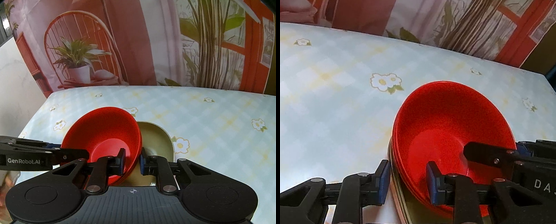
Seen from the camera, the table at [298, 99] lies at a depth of 0.209 m.
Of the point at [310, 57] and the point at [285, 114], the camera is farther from the point at [310, 57].
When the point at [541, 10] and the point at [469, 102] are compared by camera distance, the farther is the point at [541, 10].
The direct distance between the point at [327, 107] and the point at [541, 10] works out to 0.505 m.
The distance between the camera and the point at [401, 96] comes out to 0.274 m.
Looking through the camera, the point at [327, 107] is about 0.220 m away.
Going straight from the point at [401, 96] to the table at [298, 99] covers 0.129 m.
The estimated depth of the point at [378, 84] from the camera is 0.272 m.
